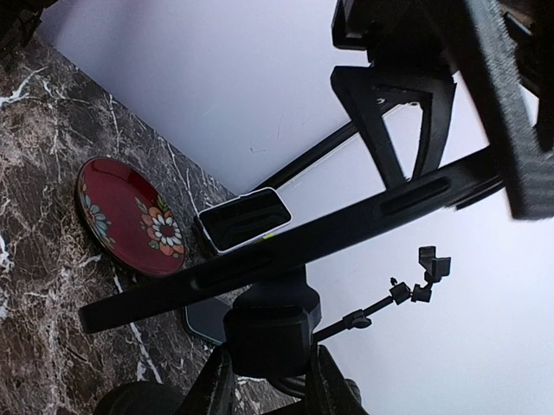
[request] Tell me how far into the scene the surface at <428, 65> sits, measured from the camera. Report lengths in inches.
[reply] ~5.0 inches.
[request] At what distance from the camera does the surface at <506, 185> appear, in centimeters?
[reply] ~4.9 centimeters.
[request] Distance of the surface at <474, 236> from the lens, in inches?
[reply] ~22.9 inches.
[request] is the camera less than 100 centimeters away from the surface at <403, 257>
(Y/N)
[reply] Y.
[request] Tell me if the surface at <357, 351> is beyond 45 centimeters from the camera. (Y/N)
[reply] Y.
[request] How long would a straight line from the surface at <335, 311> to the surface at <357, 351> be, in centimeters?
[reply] ~11.2 centimeters.
